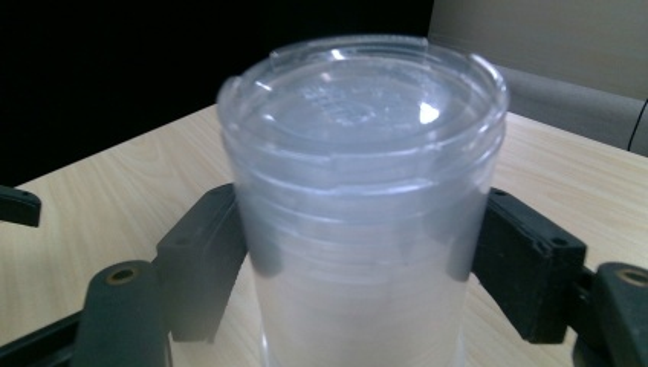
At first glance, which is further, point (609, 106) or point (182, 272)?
point (609, 106)

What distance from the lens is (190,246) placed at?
6.7 cm

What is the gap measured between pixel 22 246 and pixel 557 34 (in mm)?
1701

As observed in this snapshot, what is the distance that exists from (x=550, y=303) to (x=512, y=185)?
26.6 centimetres

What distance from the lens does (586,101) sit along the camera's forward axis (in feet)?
4.466

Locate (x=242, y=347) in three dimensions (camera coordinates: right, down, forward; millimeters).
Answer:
(-52, 106, 212)

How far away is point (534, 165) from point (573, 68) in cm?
136.1

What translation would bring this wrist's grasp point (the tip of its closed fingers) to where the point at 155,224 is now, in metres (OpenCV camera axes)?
(-0.163, 0.031, 0.191)

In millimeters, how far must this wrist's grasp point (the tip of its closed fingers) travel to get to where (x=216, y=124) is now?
362

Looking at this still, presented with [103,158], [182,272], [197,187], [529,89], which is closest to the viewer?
[182,272]

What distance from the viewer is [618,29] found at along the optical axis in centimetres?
116.8

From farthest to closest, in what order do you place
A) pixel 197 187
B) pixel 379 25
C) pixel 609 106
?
pixel 609 106 > pixel 379 25 > pixel 197 187

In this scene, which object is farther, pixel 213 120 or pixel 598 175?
pixel 213 120

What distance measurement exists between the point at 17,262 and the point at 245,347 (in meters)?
0.226

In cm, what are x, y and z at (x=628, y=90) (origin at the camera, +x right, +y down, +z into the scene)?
(113.3, -34.2, 122.5)

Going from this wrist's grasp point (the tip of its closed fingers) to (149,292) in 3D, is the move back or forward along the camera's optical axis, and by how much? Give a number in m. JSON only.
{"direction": "back", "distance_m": 0.056}

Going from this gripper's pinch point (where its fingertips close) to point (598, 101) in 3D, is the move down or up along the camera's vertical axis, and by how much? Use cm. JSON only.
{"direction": "up", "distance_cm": 33.5}

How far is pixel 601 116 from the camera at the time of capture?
1.346 metres

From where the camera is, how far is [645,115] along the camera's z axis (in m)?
1.117

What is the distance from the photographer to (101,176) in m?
0.367

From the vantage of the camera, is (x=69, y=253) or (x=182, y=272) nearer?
(x=182, y=272)

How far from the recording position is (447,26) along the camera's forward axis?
1630 mm

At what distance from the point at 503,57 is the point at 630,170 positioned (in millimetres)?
1439

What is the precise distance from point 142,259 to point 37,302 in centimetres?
7.7

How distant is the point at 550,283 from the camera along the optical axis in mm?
68

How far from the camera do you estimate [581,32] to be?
1250mm

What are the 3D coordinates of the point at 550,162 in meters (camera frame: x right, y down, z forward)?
(0.223, -0.020, 0.324)
